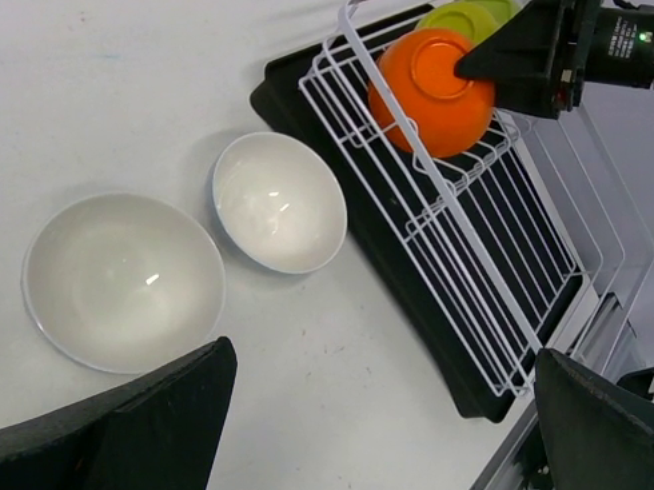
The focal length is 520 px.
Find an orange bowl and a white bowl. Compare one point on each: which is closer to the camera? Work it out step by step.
Orange bowl: pixel (451, 107), depth ≈ 44.1 cm
White bowl: pixel (122, 271), depth ≈ 35.5 cm
Comparison: 35.5 < 44.1
Closer to the camera: white bowl
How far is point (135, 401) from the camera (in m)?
0.098
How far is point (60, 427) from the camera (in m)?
0.084
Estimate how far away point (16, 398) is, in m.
0.324
